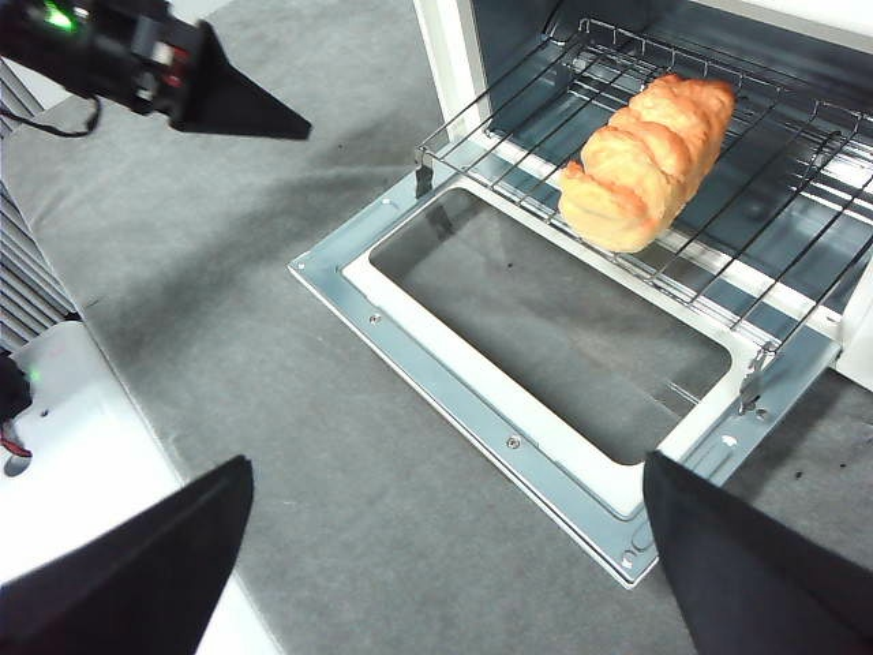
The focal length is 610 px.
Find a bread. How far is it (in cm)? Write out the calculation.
Location: (647, 160)
Edges: (584, 237), (711, 81)
Size in the image = √((711 - 584)² + (237 - 81)²) = 201 px
Real size ≈ 10.3 cm
Distance = focal length × real size / size in the image = 610 × 10.3 / 201 = 31.3 cm
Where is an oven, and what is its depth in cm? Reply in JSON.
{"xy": [577, 358], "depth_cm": 38.5}
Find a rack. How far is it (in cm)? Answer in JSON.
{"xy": [765, 253], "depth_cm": 37.9}
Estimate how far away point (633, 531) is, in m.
0.288
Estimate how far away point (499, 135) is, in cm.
44.2
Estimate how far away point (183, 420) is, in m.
0.417
